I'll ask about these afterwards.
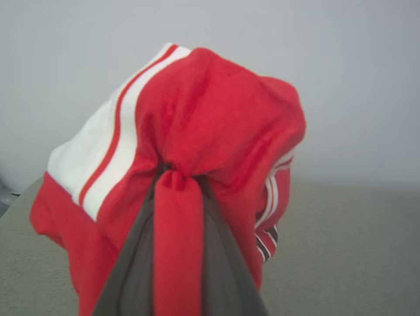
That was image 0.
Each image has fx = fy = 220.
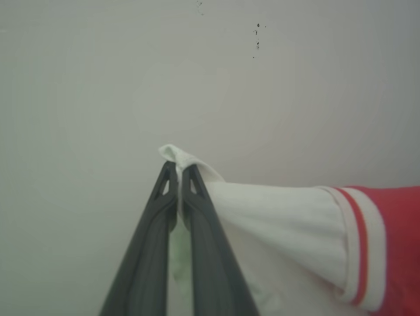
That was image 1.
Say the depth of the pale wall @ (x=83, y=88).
0.364m.
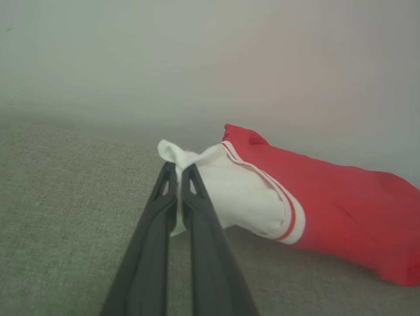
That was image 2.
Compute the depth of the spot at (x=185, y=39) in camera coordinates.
0.306m.
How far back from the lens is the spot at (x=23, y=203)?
0.156m.
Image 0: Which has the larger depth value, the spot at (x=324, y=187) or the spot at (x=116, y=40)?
The spot at (x=324, y=187).
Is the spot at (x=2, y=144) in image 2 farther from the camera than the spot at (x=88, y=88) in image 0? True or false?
False.
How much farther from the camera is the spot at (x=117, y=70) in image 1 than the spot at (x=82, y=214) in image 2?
0.201m.
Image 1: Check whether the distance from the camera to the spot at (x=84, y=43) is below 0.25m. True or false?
False.
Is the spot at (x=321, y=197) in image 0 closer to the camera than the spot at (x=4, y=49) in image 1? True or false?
False.
